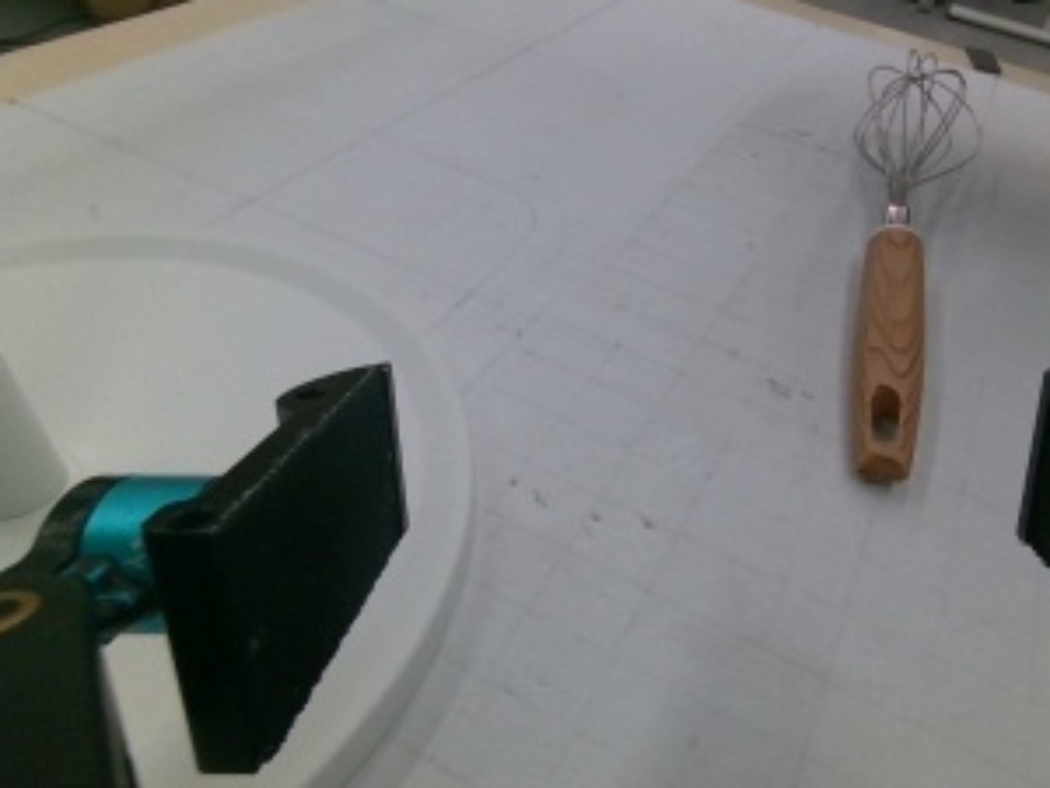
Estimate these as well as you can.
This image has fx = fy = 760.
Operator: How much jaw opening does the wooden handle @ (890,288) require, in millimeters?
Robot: 21 mm
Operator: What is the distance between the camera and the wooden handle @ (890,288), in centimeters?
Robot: 27.2 cm
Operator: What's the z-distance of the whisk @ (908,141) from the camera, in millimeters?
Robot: 416 mm
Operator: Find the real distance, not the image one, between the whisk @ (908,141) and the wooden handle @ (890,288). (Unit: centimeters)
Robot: 18.3 cm
